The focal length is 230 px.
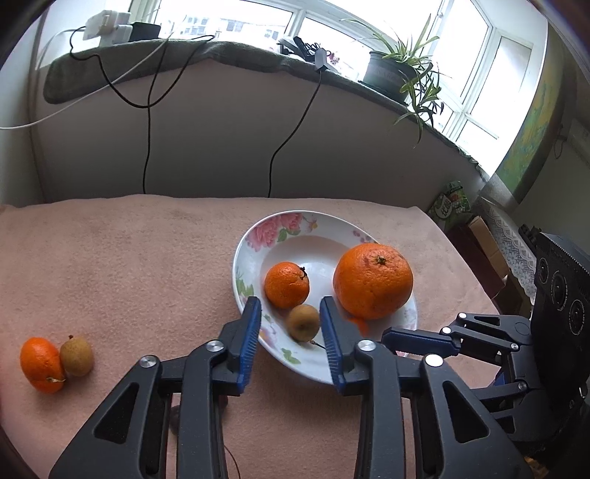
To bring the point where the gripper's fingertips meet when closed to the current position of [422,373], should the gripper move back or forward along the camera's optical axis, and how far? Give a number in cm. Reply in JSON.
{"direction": "back", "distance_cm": 7.0}

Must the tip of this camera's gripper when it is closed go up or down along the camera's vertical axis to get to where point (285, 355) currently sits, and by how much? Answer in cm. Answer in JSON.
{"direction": "down", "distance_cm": 3.5}

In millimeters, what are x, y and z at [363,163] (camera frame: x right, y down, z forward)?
(173, -193, 494)

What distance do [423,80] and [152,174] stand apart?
0.578 meters

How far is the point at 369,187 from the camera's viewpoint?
56.0 cm

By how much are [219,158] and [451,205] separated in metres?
0.793

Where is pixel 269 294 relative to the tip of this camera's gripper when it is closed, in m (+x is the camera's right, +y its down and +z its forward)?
(-0.016, 0.003, 0.041)

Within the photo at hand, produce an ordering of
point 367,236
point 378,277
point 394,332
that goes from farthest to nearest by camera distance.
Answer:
point 367,236
point 378,277
point 394,332

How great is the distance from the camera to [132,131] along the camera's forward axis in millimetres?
260

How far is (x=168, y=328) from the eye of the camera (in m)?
0.143

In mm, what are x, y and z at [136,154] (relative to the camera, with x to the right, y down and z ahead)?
(-254, -149, 290)

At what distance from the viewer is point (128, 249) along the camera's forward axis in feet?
0.569

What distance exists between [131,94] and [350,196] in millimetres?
529

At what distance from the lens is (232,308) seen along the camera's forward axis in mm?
176

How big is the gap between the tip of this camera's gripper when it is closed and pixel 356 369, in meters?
0.066

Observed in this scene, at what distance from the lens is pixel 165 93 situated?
22.6cm

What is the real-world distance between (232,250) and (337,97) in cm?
34.2

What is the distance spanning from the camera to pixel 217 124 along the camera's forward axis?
1.031 ft

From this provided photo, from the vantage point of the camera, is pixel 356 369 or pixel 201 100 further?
pixel 201 100

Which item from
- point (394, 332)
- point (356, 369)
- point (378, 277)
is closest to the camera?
point (356, 369)

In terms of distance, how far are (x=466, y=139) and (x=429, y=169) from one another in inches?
61.94

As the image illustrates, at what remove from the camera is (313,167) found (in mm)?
450

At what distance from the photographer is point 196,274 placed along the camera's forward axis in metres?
0.185

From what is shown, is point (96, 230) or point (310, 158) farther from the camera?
point (310, 158)

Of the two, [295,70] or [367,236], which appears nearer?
[367,236]

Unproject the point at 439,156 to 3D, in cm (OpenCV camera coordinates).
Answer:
(47.0, -28.2, 56.4)

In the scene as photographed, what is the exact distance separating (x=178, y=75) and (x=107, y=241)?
0.244 meters
